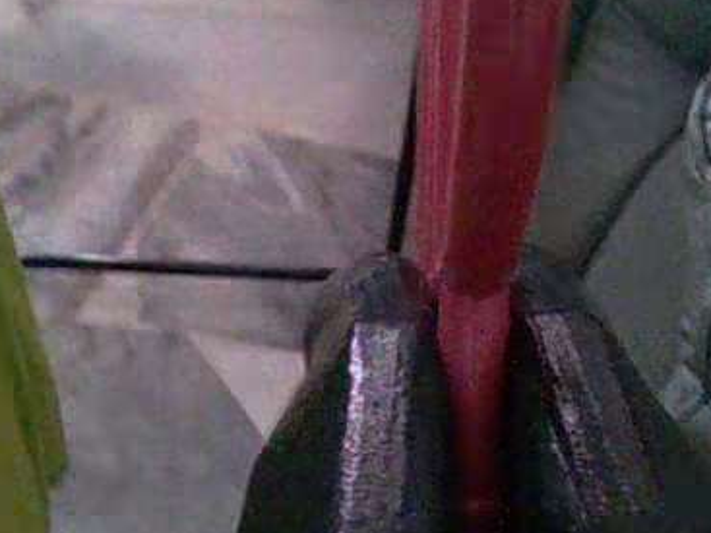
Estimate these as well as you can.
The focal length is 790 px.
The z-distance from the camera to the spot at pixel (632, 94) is 516 millimetres.
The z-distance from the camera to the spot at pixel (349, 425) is 63 millimetres.
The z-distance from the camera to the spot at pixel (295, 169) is 1009 millimetres.
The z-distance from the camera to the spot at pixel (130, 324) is 877 millimetres.
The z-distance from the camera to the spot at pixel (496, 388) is 72 millimetres.
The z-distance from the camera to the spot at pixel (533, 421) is 67 millimetres.
